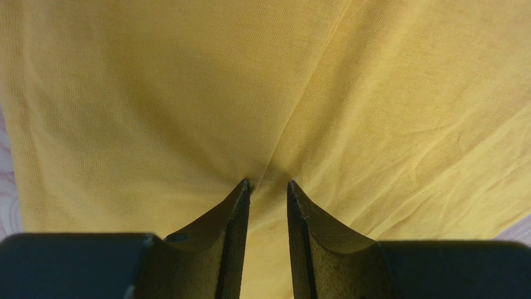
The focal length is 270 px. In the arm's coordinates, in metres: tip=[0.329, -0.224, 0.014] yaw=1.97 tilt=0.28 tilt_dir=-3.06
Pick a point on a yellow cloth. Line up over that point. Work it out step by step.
Yellow cloth: at (358, 96)
Going straight down, the gripper lands at: (267, 183)
Offset right in the picture ≈ 0.043 m
Offset up in the picture ≈ 0.050 m
Picture right, in the arm's axes = (cos(yaw), sin(yaw)) = (cos(1.97), sin(1.97)) = (-0.389, 0.921)
Picture up, in the arm's axes = (-sin(yaw), cos(yaw)) = (-0.921, -0.389)
Move = offset right × picture right + offset up × picture up = 0.043 × (-0.389, 0.921) + 0.050 × (-0.921, -0.389) = (-0.063, 0.020) m
New position = tip + move = (0.329, -0.224) + (-0.063, 0.020) = (0.266, -0.204) m
Distance to move = √((-0.063)² + 0.020²) = 0.066 m
Lined up to begin with (within 0.02 m)? 0.066 ≥ 0.02, so no
